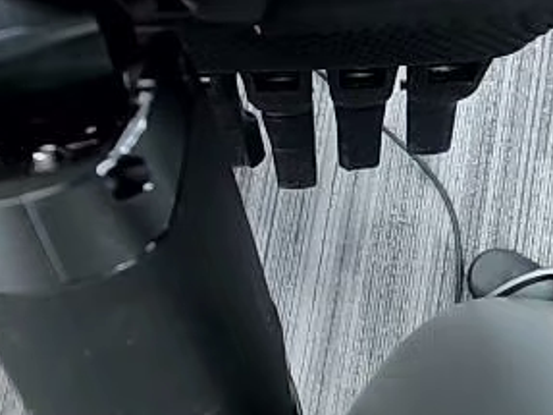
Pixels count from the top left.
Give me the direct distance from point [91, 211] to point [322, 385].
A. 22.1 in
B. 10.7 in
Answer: A. 22.1 in
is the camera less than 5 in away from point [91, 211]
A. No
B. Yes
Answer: B. Yes
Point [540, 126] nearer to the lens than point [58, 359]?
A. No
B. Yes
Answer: A. No
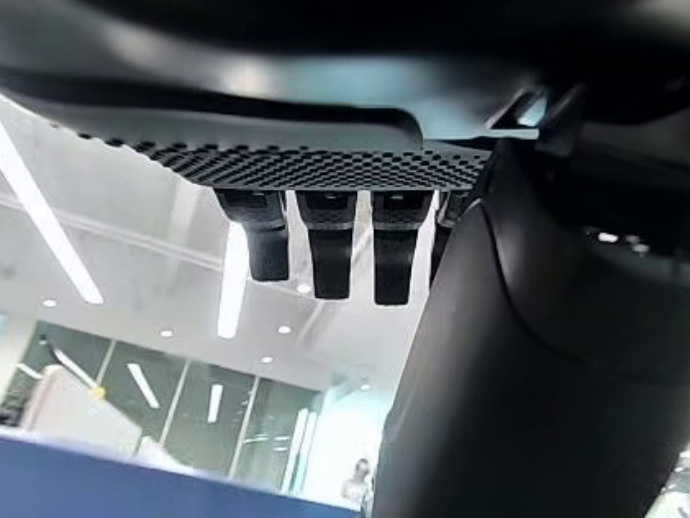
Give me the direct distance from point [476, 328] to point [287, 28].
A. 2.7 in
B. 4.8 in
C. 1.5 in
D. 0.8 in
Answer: C. 1.5 in
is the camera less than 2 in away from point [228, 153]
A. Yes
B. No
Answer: B. No
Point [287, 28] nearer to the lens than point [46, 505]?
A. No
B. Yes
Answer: B. Yes
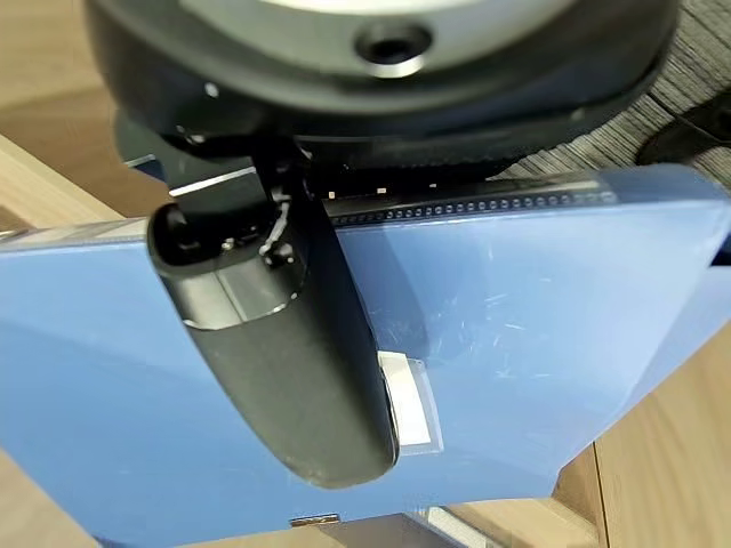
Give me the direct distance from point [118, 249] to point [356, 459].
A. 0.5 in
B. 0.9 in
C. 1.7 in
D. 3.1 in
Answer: D. 3.1 in
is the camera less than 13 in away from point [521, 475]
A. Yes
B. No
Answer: A. Yes
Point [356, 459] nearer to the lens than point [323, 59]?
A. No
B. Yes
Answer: A. No
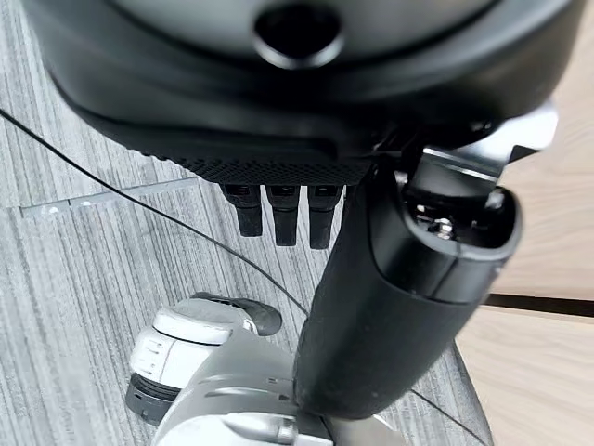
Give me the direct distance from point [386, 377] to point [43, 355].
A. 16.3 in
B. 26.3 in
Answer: B. 26.3 in
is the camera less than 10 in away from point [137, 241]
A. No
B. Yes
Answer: A. No
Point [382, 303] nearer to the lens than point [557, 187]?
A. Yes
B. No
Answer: A. Yes
